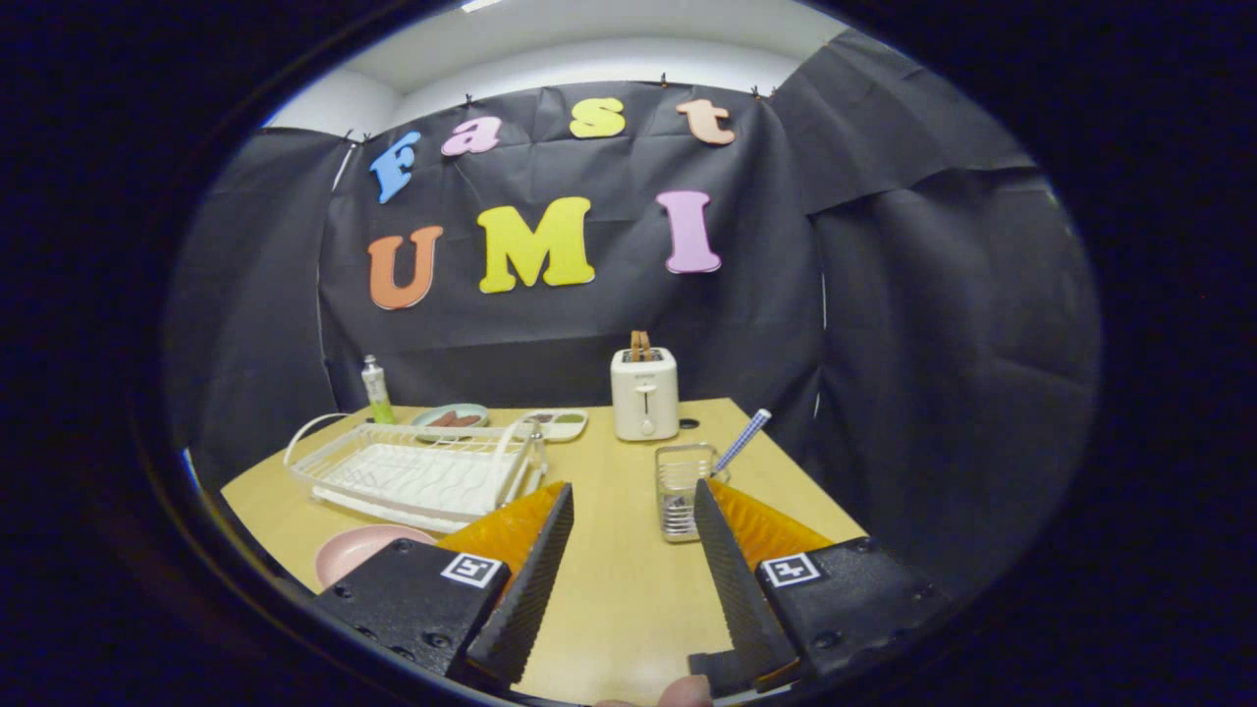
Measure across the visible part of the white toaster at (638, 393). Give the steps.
Physical size ≈ 12.1 cm
Opposite edges: (612, 395), (677, 392)
Size in pixels = sqrt((677 - 612)^2 + (395 - 392)^2) = 65 px
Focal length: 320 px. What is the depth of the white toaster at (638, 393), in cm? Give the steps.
Depth = focal length * physical size / size in pixels = 320 * 12.1 / 65 = 59.6 cm
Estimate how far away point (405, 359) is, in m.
0.832
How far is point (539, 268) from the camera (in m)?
0.858
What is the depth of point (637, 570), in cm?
26.4
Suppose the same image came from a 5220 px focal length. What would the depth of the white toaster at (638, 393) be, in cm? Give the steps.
Depth = focal length * physical size / size in pixels = 5220 * 12.1 / 65 = 971.7 cm
